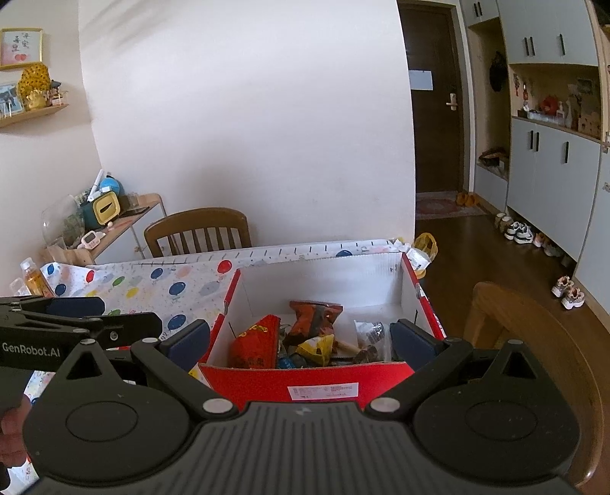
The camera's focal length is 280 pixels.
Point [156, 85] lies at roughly 1039 mm from the camera.
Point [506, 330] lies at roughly 418 mm from the camera.
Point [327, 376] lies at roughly 275 mm from the camera.
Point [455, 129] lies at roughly 2399 mm from the camera.
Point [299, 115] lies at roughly 1117 mm from the camera.
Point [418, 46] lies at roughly 2022 mm from the camera.
